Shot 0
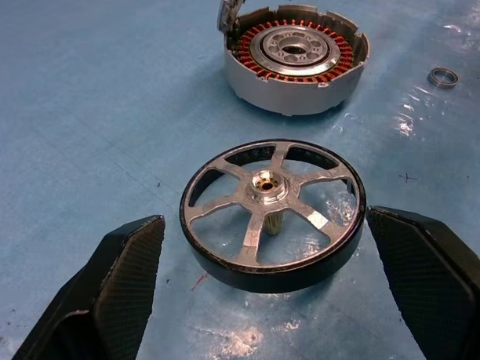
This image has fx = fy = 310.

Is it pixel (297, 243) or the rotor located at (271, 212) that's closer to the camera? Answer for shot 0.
the rotor located at (271, 212)

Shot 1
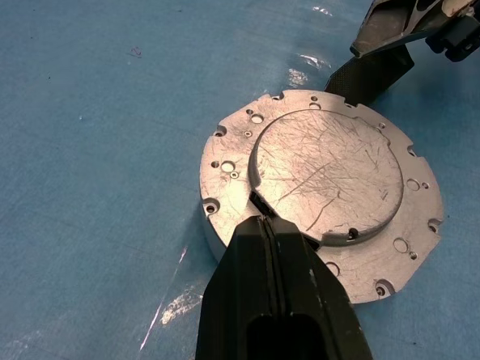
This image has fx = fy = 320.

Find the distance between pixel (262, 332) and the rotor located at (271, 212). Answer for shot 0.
2.1 in

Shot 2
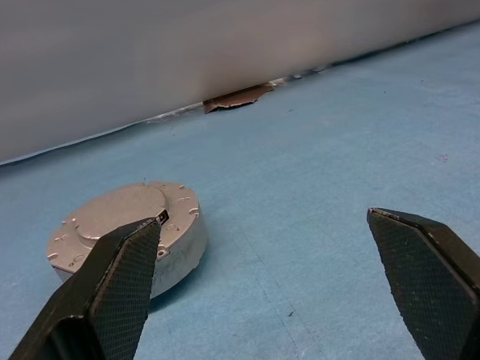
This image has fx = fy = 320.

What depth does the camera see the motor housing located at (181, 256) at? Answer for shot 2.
7.3 in

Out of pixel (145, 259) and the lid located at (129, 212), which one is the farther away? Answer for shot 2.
the lid located at (129, 212)

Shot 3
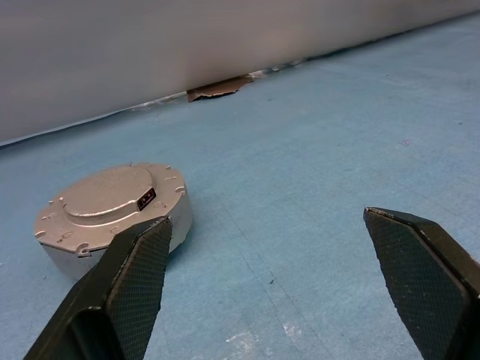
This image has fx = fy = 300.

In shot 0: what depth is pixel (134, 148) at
7.4 in

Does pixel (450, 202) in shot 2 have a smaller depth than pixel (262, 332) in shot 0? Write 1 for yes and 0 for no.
0

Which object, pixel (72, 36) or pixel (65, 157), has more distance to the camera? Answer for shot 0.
pixel (72, 36)

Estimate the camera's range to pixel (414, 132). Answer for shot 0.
7.9 in

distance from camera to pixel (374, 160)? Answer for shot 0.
7.3 in

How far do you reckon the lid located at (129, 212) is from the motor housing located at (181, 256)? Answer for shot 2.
1.6 in

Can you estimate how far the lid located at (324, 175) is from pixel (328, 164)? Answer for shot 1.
0.2 in

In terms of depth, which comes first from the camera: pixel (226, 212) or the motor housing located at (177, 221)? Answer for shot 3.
the motor housing located at (177, 221)

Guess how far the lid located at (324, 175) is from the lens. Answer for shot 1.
4.5 in

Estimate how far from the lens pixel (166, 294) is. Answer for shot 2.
7.9 in

